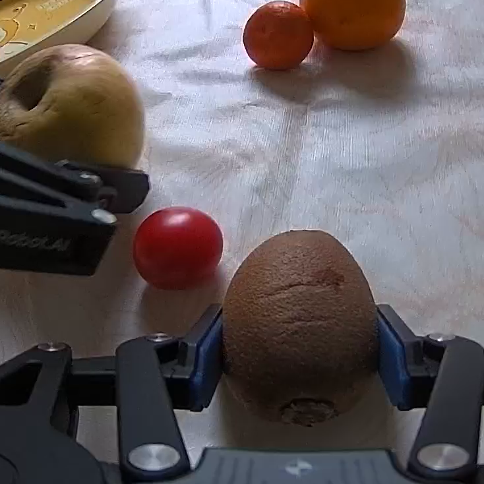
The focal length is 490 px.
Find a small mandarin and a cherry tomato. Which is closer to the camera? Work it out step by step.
Small mandarin: at (277, 33), depth ≈ 25.2 cm
Cherry tomato: at (177, 246), depth ≈ 16.9 cm
Compare the depths: 16.9 < 25.2
Closer to the camera: cherry tomato
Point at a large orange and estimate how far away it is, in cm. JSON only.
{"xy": [353, 2], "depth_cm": 25.0}
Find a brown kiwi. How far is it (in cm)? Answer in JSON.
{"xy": [299, 327], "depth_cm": 11.6}
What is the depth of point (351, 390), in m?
0.117
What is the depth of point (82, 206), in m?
0.133
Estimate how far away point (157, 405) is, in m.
0.072
